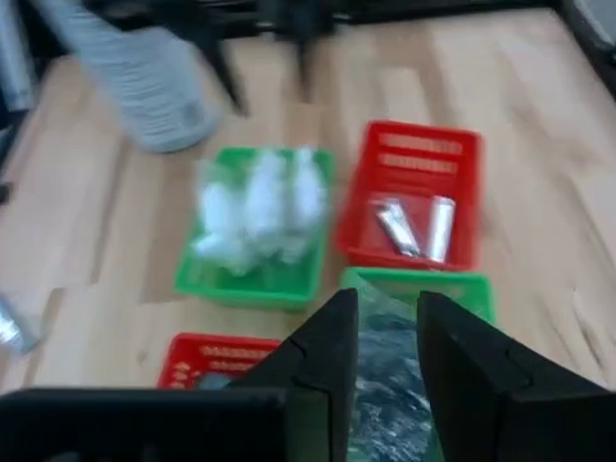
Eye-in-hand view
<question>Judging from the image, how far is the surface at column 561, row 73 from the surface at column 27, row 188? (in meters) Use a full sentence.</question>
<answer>The 3D distance between the surface at column 561, row 73 and the surface at column 27, row 188 comes to 0.655 m.</answer>
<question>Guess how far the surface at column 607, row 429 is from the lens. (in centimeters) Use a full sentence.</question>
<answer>The surface at column 607, row 429 lies at roughly 3.6 cm from the camera.</answer>
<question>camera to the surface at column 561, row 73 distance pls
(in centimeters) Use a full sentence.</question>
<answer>Seen from the camera, the surface at column 561, row 73 lies at a depth of 50.2 cm.</answer>
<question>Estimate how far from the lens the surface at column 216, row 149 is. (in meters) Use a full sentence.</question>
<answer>The distance from the camera to the surface at column 216, row 149 is 0.496 m.</answer>
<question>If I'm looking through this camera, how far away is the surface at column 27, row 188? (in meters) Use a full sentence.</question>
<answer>The surface at column 27, row 188 has a depth from the camera of 0.495 m.</answer>
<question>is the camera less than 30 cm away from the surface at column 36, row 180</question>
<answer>no</answer>
